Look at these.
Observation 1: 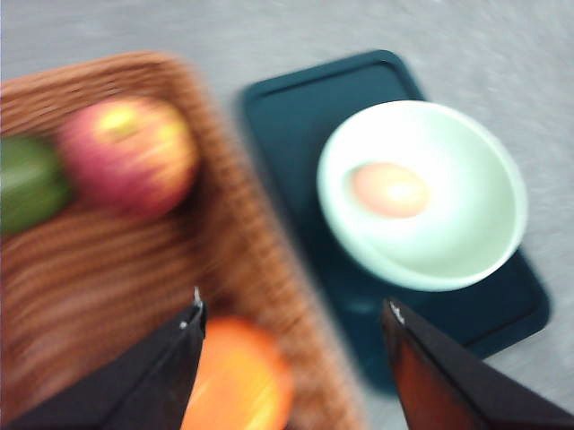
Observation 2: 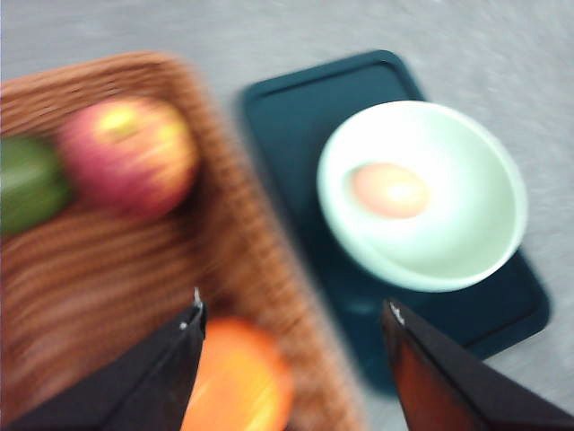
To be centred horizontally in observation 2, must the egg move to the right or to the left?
left

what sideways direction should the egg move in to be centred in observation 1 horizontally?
left

